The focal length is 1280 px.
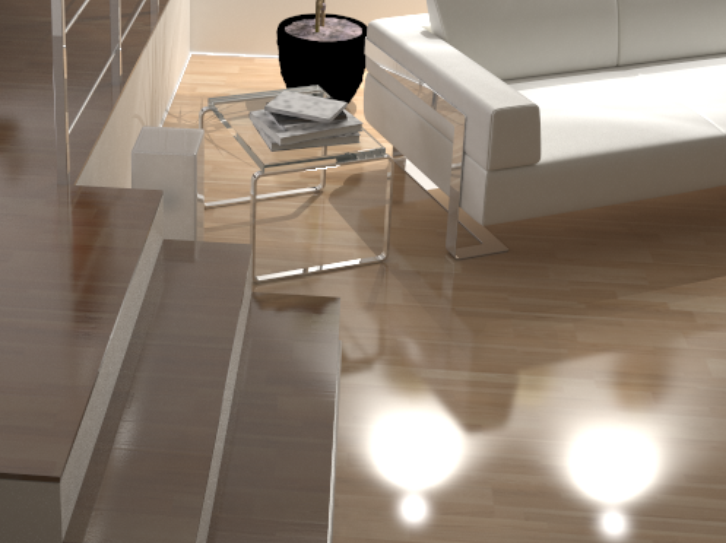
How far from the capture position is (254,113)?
3999 mm

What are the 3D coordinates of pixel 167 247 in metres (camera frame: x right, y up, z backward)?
(-0.54, 0.06, -3.54)

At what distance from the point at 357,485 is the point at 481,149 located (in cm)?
117

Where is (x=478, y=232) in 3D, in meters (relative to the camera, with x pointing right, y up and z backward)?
(0.38, 0.13, -4.35)

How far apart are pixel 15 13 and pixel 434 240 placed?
6.02 feet

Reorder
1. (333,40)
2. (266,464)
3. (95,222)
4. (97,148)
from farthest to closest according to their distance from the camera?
(333,40) > (97,148) > (95,222) > (266,464)

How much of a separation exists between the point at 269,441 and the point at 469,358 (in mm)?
824

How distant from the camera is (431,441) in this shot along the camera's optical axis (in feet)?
11.1

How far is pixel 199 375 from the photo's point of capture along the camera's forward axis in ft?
9.94

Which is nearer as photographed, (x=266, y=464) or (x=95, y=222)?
(x=266, y=464)

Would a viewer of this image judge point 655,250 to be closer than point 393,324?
No

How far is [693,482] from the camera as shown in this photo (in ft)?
10.9

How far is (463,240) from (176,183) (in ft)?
3.53

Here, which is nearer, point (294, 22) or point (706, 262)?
point (706, 262)

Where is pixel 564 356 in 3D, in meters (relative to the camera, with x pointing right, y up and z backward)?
(0.56, -0.23, -3.75)

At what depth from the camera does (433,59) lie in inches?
163

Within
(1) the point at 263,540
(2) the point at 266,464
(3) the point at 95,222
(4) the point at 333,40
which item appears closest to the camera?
(1) the point at 263,540

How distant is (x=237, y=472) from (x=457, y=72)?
1.62 meters

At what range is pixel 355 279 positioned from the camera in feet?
13.3

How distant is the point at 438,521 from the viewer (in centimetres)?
312

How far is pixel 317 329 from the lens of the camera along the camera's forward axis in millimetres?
3513

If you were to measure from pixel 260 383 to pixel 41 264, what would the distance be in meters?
0.62

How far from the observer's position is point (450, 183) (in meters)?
4.11
